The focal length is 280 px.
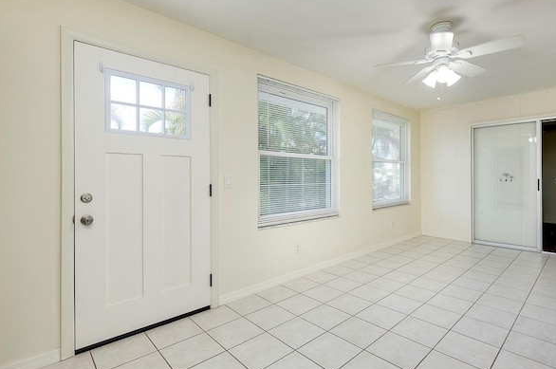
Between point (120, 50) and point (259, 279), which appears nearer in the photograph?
point (120, 50)

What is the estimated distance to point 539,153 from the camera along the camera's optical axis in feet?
14.1

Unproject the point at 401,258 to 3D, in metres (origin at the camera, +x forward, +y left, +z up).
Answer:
(4.12, -1.83, -1.09)

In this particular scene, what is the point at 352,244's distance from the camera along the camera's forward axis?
4166 mm

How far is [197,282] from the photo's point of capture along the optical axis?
2.56m

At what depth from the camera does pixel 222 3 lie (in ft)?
7.04

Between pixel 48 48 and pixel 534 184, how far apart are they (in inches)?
243

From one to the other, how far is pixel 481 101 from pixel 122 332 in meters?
5.96

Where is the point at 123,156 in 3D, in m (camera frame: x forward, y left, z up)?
(2.18, 1.17, 0.22)

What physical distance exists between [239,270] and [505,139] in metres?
4.86

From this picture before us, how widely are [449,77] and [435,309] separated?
215 cm

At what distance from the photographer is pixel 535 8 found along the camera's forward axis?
2102mm

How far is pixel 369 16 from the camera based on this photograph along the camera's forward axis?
225 centimetres

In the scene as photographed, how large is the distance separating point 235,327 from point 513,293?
2.84 m

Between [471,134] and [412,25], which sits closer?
[412,25]

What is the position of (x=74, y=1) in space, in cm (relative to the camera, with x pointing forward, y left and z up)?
(196, 140, 126)

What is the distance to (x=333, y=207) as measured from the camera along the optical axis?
3949 mm

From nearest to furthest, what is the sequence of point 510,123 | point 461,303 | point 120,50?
1. point 120,50
2. point 461,303
3. point 510,123

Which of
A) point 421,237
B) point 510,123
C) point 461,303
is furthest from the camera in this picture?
point 421,237

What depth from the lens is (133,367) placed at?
1843 millimetres

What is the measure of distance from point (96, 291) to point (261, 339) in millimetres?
1240

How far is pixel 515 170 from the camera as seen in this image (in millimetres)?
4563

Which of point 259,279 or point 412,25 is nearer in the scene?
point 412,25
